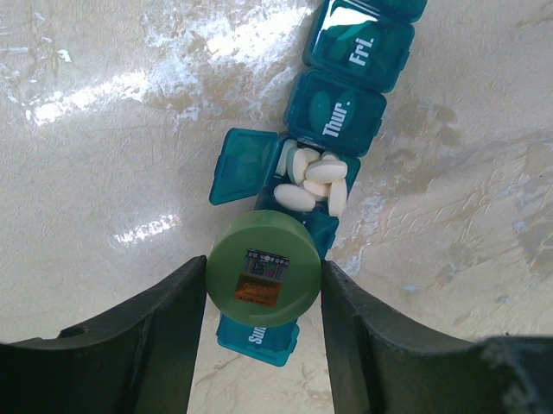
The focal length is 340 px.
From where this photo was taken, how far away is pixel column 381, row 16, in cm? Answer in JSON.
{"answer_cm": 13.1}
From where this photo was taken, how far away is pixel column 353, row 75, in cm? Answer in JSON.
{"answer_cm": 13.8}
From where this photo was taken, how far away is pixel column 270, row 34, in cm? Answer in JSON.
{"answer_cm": 14.9}
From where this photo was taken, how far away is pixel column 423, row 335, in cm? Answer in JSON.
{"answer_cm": 6.8}
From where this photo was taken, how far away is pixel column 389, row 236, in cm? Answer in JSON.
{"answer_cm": 19.5}
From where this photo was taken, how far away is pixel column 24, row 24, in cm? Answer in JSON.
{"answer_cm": 13.6}
